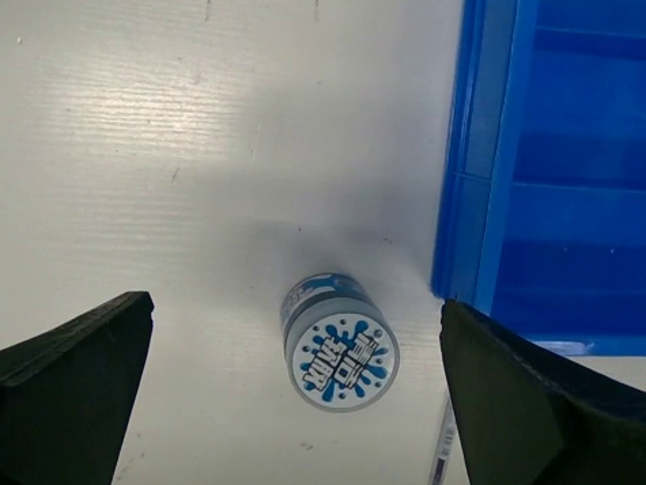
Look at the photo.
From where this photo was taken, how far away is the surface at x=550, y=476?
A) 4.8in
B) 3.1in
B

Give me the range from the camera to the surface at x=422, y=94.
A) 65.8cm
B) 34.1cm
B

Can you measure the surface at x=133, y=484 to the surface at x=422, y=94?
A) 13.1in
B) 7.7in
A

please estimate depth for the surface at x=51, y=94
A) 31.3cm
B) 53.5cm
A

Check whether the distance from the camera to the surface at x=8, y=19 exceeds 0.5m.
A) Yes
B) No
B

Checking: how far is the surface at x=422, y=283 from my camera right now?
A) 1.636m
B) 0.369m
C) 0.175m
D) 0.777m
B

